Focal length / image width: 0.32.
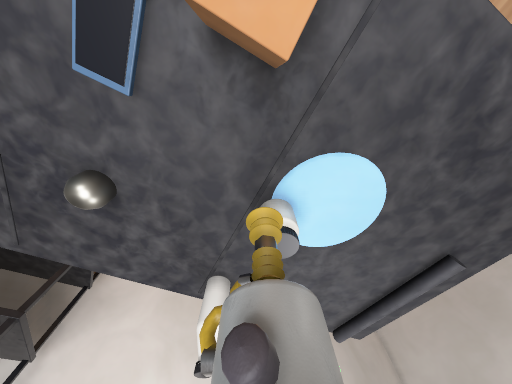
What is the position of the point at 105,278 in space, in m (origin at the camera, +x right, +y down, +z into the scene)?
(-1.086, 0.624, 1.329)

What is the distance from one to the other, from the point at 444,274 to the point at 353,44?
1.713 ft

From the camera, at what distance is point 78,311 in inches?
44.64

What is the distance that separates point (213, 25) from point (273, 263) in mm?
243

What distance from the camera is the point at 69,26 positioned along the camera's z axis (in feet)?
0.730

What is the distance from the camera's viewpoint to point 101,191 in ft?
1.007

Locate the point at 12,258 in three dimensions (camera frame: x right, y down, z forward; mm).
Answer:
(-1361, 372, 1030)

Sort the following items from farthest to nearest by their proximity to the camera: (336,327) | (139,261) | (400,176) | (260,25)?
(336,327) > (139,261) > (400,176) > (260,25)

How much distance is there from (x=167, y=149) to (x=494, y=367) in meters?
2.548

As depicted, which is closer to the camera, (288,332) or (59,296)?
(288,332)

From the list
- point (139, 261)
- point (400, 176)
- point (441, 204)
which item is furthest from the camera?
point (139, 261)

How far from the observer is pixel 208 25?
0.215m

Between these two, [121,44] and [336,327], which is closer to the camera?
[121,44]

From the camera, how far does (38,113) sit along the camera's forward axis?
0.892 feet

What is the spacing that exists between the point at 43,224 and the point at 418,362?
2813mm

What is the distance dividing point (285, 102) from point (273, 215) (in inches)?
8.30

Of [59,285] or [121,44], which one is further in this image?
[59,285]

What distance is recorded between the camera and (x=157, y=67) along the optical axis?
244 mm

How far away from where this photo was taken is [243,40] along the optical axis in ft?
0.592

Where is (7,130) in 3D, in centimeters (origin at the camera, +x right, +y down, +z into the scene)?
(-38.3, -9.5, 28.4)

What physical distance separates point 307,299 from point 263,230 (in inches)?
1.88

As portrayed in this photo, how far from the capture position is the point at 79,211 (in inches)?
14.32

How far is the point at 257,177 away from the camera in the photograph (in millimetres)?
328
